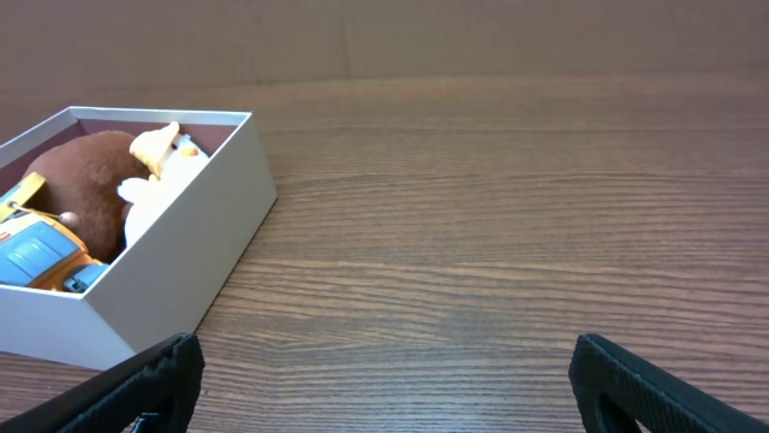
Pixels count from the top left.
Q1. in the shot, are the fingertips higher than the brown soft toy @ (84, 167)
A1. no

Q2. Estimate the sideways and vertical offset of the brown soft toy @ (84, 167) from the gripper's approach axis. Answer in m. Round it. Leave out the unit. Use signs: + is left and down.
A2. [+0.24, +0.02]

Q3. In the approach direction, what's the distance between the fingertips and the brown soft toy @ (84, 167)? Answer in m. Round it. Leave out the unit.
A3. 0.22

